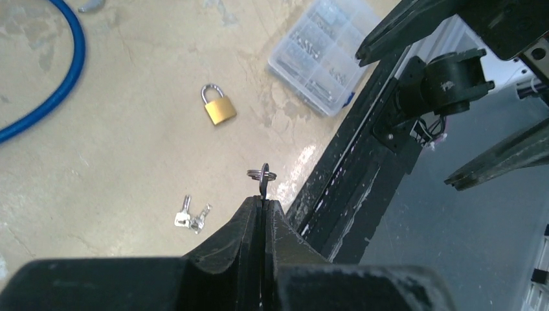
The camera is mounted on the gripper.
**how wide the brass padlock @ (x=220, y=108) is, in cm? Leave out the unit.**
3.4

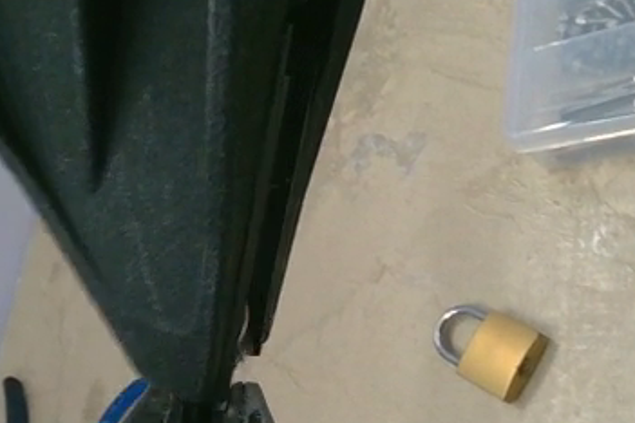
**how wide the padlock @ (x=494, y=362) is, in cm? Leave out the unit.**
3.6

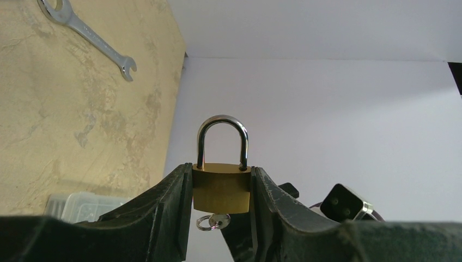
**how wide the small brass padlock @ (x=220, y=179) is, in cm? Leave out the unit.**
3.0

